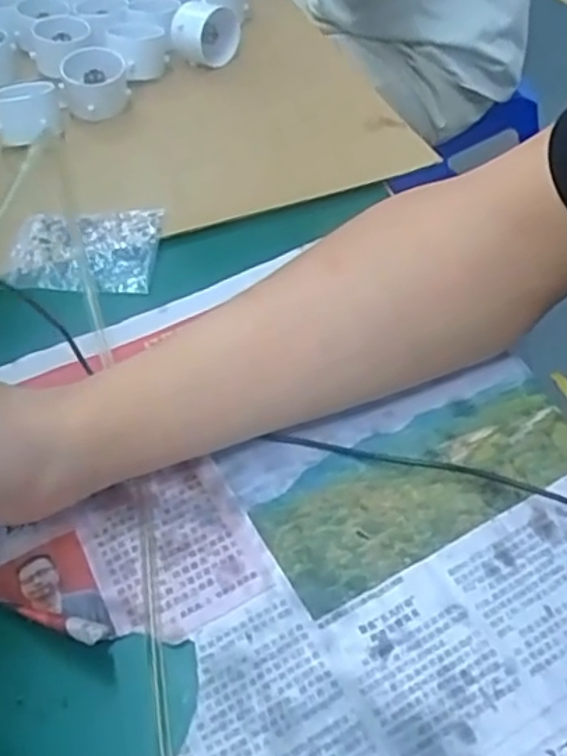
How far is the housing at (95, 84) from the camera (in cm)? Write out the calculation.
Opposite edges: (95, 46), (95, 121)
True span: about 6.2 cm
Span in pixels = 121 - 46 = 75 px
Focal length: about 780 px
Distance = focal length * true span / span in pixels = 780 * 6.2 / 75 = 64.5 cm
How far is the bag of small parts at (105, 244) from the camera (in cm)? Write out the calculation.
Opposite edges: (9, 255), (156, 254)
True span: about 9.3 cm
Span in pixels = sqrt((156 - 9)^2 + (255 - 254)^2) = 147 px
Distance = focal length * true span / span in pixels = 780 * 9.3 / 147 = 49.3 cm
